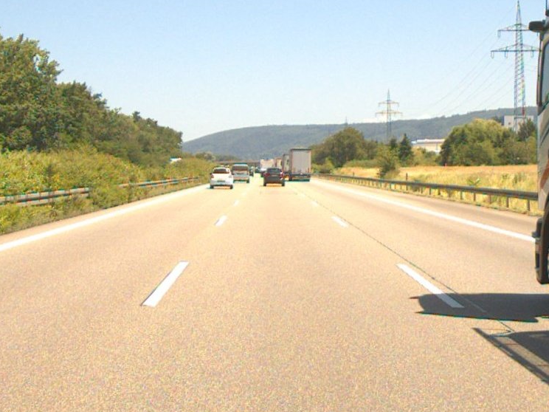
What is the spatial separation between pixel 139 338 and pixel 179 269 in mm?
7320

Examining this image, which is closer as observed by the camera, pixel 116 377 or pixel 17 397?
pixel 17 397

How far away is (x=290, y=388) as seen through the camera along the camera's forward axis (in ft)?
27.8

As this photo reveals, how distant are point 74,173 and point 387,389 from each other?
33.6m

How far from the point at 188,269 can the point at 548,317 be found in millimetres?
6966

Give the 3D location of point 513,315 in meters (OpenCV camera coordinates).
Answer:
(2.55, 1.11, 12.69)

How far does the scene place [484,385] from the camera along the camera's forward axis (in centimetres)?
860

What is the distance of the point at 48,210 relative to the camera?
3394cm

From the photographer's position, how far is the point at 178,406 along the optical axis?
26.0 feet

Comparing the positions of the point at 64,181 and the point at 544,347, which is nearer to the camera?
the point at 544,347

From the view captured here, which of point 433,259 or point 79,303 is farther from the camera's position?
point 433,259

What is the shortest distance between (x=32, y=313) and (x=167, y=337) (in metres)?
2.47

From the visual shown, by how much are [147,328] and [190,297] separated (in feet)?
9.16

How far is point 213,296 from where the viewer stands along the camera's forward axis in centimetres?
1444

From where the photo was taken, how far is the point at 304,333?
1132cm

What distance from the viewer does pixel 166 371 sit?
359 inches

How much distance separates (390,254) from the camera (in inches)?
855

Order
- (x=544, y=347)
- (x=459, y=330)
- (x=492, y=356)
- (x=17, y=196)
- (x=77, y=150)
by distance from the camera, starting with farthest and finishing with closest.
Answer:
(x=77, y=150)
(x=17, y=196)
(x=459, y=330)
(x=544, y=347)
(x=492, y=356)

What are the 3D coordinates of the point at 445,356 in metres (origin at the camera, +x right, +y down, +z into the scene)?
(1.42, 1.19, 9.90)

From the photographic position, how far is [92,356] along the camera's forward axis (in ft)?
32.3

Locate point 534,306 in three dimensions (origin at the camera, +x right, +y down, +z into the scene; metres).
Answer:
(2.97, 1.09, 13.61)

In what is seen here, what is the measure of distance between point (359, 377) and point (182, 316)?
3.91m

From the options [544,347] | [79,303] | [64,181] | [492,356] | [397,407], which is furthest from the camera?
[64,181]
